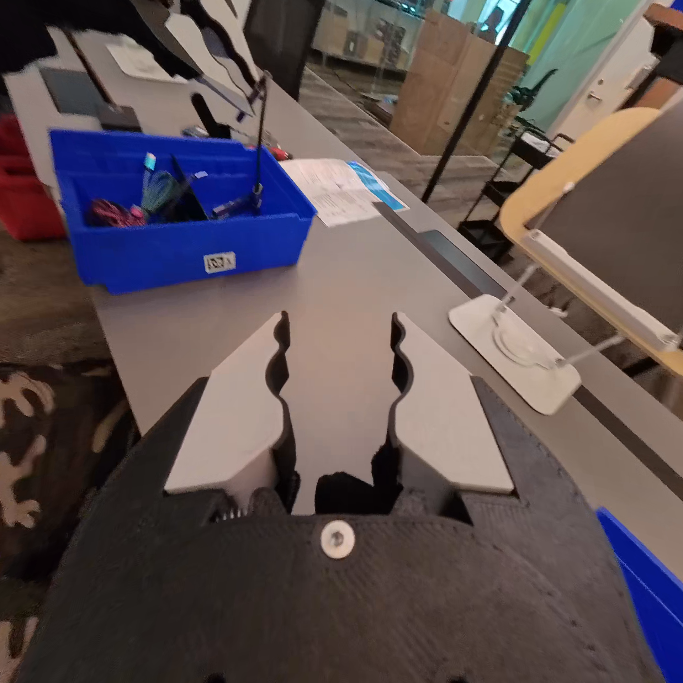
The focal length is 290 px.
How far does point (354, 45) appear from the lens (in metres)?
4.257

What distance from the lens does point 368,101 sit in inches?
137.97

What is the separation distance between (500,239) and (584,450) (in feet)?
7.075

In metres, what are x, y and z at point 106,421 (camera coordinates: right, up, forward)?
(-0.274, -0.093, 0.334)

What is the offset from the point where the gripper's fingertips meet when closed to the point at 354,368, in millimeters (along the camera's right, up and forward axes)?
(18, -52, 248)

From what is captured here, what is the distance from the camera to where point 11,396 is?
0.301 meters

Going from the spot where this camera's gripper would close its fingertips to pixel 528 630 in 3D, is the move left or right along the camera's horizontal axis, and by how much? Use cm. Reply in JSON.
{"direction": "right", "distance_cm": 2.6}

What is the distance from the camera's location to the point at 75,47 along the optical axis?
0.786 m

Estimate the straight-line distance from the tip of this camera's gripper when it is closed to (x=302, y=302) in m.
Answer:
0.306

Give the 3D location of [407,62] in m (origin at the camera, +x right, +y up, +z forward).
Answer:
(1.112, 4.707, 4.827)

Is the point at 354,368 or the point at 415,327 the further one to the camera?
the point at 354,368

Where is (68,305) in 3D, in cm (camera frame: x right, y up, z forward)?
(-101.8, 13.3, 106.7)

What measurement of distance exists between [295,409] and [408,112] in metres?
3.772

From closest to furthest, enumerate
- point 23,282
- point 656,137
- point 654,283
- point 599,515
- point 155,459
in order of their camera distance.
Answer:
1. point 155,459
2. point 599,515
3. point 654,283
4. point 656,137
5. point 23,282

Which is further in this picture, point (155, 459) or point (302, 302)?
point (302, 302)

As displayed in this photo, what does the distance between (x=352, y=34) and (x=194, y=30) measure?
223.29 inches

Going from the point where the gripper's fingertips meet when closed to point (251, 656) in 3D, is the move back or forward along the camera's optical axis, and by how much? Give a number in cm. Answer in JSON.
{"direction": "back", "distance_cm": 11.5}

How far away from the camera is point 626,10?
302.4 centimetres

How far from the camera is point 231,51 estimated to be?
306 millimetres

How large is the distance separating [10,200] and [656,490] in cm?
191.3

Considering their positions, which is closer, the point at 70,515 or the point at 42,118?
the point at 70,515

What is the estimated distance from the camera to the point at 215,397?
0.083 meters

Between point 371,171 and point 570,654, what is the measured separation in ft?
2.967

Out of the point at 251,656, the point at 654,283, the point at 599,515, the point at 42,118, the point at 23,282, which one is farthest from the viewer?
the point at 23,282

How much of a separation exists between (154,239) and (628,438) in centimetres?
74.4

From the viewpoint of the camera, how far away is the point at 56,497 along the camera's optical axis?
0.287 m

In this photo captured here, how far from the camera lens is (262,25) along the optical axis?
1.286 m
